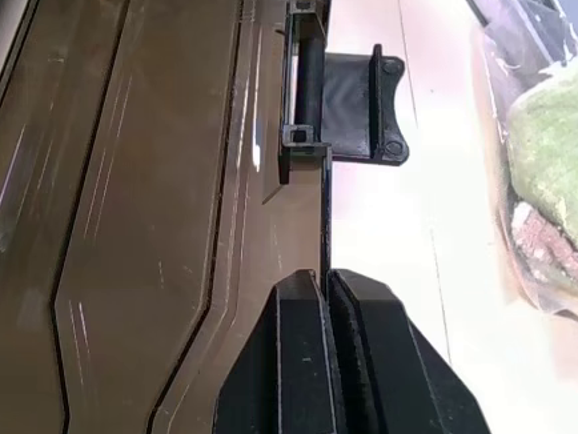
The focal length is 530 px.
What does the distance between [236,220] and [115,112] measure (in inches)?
1.94

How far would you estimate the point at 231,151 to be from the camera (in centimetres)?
14.5

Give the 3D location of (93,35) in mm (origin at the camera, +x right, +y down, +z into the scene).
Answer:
(-60, -56, 159)

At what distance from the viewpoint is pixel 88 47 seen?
6.18 inches

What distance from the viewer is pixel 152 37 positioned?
0.533 feet

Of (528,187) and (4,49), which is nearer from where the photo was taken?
(4,49)

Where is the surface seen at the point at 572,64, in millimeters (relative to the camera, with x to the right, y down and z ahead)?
(217, -117, 430)

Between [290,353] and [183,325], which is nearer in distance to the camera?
[290,353]

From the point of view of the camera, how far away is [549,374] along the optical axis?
37.5 centimetres

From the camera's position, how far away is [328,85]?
5.14 inches

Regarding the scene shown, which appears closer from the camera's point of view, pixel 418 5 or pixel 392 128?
pixel 392 128

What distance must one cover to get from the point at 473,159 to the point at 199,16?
0.269m

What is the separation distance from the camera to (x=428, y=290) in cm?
30.3

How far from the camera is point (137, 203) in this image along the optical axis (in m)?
0.136

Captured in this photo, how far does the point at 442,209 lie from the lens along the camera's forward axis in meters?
0.341

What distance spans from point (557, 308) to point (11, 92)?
1.253ft

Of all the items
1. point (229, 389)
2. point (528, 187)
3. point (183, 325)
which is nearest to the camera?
point (229, 389)

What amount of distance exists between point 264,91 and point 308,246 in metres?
0.058

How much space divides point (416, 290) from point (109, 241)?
0.667ft

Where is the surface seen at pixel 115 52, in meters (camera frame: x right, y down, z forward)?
(-0.053, -0.050, 0.158)

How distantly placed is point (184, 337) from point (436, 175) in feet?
0.854

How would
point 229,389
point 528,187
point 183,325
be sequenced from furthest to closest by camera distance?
point 528,187
point 183,325
point 229,389

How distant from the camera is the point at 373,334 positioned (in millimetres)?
71
